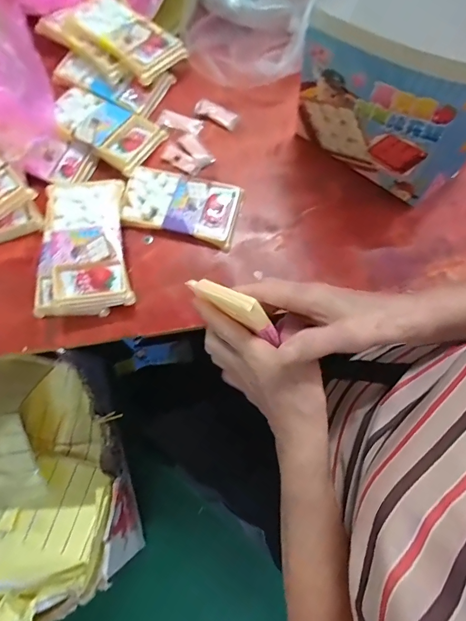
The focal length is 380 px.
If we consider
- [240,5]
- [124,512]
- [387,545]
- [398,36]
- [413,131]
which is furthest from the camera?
[124,512]

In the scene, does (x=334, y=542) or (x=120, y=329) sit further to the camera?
(x=120, y=329)

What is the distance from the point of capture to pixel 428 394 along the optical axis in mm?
303

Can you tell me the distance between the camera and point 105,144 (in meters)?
0.427

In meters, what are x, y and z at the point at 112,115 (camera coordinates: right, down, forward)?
(-0.142, -0.230, 0.444)

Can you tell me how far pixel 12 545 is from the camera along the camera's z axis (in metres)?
0.746

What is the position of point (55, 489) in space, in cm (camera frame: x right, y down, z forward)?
(-35.6, 35.8, 75.1)

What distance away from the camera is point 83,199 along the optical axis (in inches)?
15.65

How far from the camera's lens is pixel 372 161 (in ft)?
1.328

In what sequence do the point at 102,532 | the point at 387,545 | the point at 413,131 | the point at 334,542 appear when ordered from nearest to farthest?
the point at 387,545 → the point at 334,542 → the point at 413,131 → the point at 102,532

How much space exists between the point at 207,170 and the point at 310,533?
38.6cm

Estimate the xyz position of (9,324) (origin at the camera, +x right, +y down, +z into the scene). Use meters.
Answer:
(-0.242, 0.016, 0.408)

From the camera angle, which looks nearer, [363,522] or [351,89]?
[363,522]

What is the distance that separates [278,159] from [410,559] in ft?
1.340

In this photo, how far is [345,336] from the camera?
27.0cm

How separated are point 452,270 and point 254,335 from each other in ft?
0.802

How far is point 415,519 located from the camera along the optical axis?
20.4 cm

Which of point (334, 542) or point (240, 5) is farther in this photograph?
point (240, 5)

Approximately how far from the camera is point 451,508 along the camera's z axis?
0.195 metres

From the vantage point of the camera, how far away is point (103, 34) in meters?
0.442

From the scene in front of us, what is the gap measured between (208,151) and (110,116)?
120 mm

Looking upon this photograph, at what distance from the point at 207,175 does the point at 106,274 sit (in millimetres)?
174

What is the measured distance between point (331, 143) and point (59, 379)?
2.214 ft
